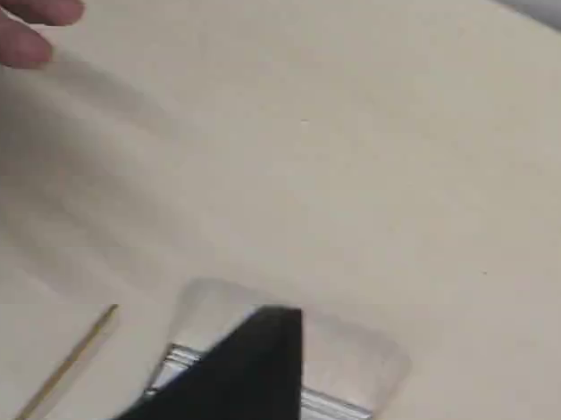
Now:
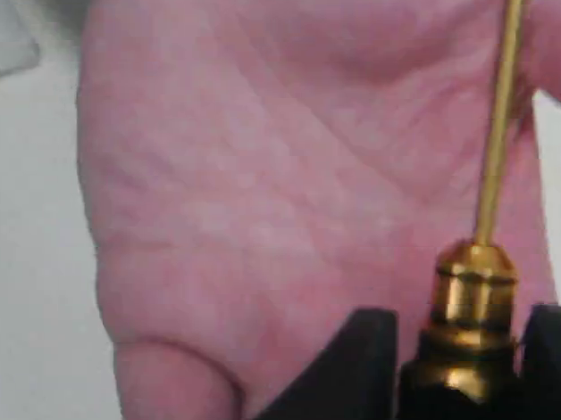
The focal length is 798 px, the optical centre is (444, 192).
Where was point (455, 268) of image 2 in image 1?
moved
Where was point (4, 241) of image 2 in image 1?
out of view
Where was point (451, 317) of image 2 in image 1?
moved
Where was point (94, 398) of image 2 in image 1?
out of view
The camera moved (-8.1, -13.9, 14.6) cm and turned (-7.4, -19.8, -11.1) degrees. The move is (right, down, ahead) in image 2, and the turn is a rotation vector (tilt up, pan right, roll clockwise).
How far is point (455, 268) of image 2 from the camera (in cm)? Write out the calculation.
In image 1: it moved, so can't triangulate
Depth: about 10.7 cm
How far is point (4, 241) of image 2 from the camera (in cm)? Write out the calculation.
In image 1: out of view, so can't triangulate
Depth: about 32.0 cm
